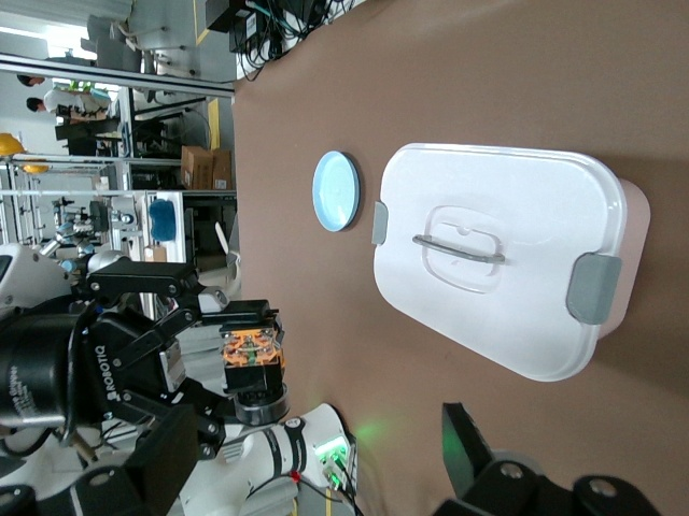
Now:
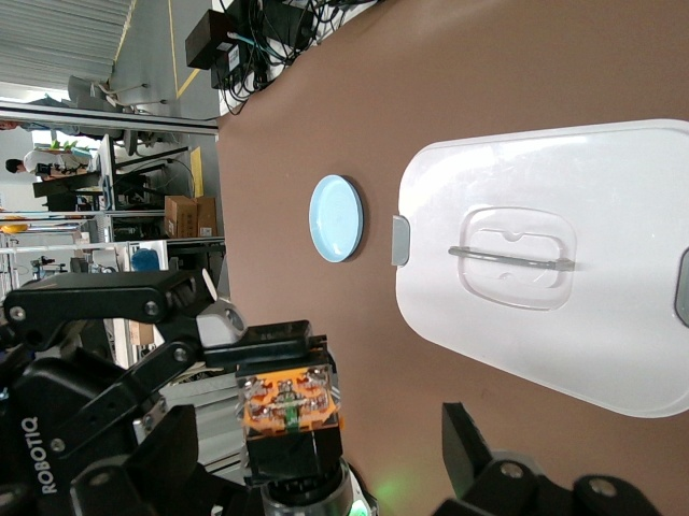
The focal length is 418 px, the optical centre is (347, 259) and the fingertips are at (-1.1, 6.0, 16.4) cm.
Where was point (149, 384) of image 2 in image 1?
[169, 332]
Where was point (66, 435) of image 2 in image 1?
[121, 357]
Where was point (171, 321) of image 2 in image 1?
[183, 296]
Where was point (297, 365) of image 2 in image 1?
[255, 327]
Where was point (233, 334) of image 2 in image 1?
[219, 306]
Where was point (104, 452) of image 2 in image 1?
[143, 368]
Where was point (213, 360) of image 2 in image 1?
[207, 321]
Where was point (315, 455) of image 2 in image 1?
[264, 379]
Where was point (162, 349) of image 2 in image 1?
[177, 312]
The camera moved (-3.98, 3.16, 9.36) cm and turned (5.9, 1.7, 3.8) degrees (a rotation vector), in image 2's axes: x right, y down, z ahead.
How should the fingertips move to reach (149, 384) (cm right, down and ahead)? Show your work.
Match in image 1: (169, 332)
Lens distortion: small
With the camera's turn undone = (169, 332) rotated by (-5.9, -1.7, -3.8) degrees = (156, 391)
Shift in x = 156 - 149 = 7 px, too small to triangulate
Depth by eye ~ 14.5 cm
Right of the camera = (x - centre x) * depth / focal length = (149 - 347) * 14.5 / 418 = -6.9 cm
Down from the camera = (y - centre y) * depth / focal length = (384 - 259) * 14.5 / 418 = 4.3 cm
Offset = (right, down, depth) - fingertips = (-6.9, 4.3, 14.5) - (-1.1, 6.0, 16.4) = (-5.8, -1.7, -1.9) cm
Between the fingers? no
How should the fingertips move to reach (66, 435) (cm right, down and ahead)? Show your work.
Match in image 1: (121, 357)
Lens distortion: small
With the camera's turn undone = (121, 357) rotated by (-5.9, -1.7, -3.8) degrees = (106, 422)
Shift in x = 106 - 66 = 40 px
Pixels from centre = 106 - 347 = -241 px
Depth = (focal length * move right - pixels from centre * move ahead) / shift = (418 * (-3.98) - (-241) * 9.36) / 40 = (-1663.64 - (-2255.76)) / 40 = 592.12 / 40 = 14.8 cm
Right of the camera = (x - centre x) * depth / focal length = (66 - 347) * 14.8 / 418 = -9.9 cm
Down from the camera = (y - centre y) * depth / focal length = (435 - 259) * 14.8 / 418 = 6.2 cm
Offset = (right, down, depth) - fingertips = (-9.9, 6.2, 14.8) - (-1.1, 6.0, 16.4) = (-8.8, 0.2, -1.6) cm
Between the fingers? no
